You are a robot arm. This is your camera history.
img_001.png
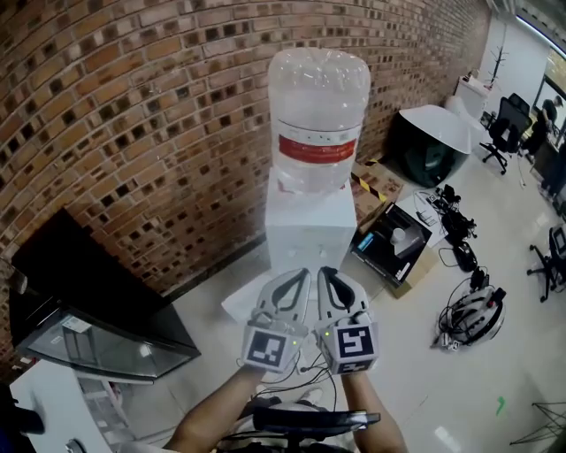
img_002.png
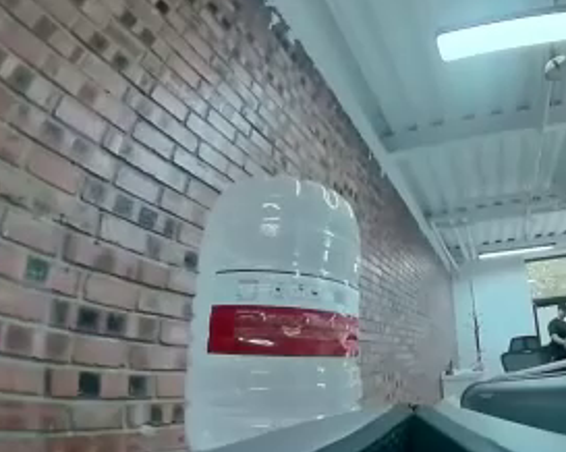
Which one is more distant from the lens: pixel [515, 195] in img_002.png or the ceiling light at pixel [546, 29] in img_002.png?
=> I think pixel [515, 195] in img_002.png.
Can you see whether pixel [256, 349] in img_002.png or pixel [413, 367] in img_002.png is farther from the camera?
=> Pixel [413, 367] in img_002.png, by depth.
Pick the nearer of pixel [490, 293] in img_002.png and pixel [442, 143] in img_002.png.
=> It's pixel [442, 143] in img_002.png.
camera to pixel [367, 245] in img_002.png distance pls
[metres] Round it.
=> The camera is 1.8m from pixel [367, 245] in img_002.png.
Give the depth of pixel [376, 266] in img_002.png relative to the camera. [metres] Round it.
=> Around 1.8m.
